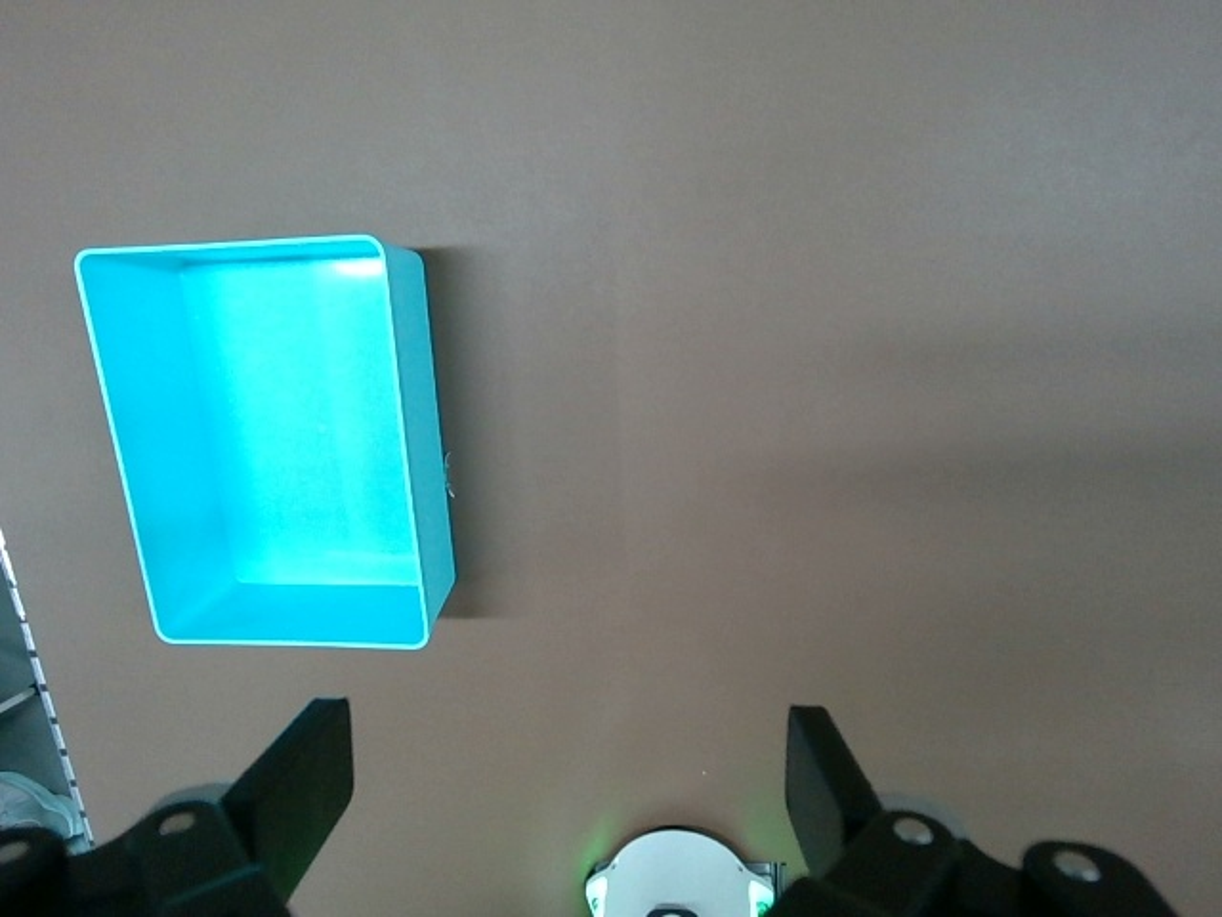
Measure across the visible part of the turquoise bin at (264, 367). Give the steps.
Real size ≈ 25.4 cm
Opposite edges: (118, 462), (437, 430)
Size in the image = √((437 - 118)² + (462 - 430)²) = 321 px
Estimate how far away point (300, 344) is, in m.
0.644
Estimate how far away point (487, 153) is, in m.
0.587
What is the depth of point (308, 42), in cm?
57.9
